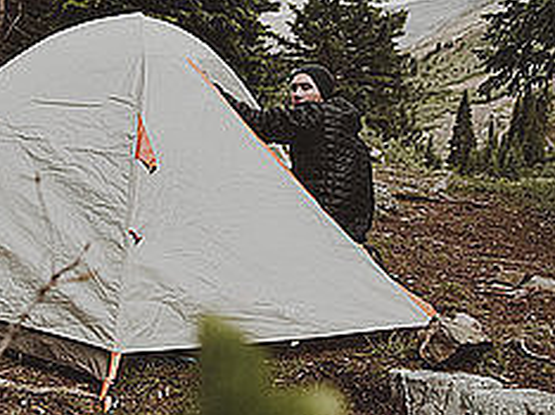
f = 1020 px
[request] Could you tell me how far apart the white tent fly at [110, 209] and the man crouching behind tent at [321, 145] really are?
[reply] 1.24 metres
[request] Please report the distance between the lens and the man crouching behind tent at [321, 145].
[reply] 4.67 metres
